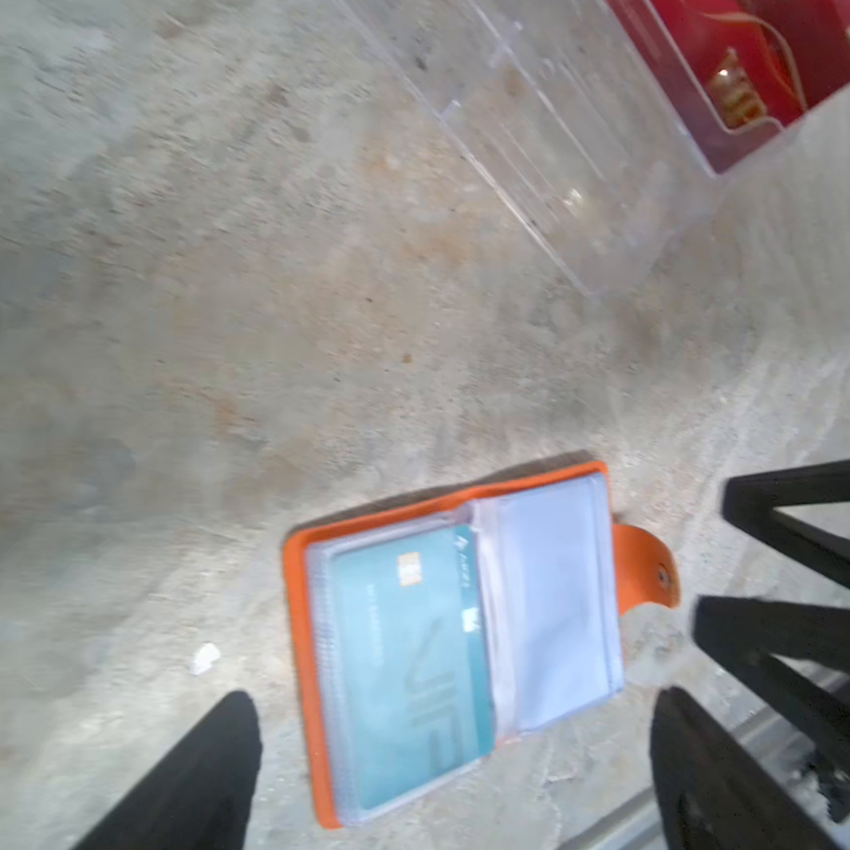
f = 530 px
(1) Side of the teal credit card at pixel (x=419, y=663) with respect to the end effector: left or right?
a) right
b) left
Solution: b) left
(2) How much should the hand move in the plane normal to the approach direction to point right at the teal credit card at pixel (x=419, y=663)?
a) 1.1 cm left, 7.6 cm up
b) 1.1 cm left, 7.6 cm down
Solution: b) 1.1 cm left, 7.6 cm down
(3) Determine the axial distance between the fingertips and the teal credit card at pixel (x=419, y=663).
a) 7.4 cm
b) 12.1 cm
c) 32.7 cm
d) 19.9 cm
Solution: a) 7.4 cm
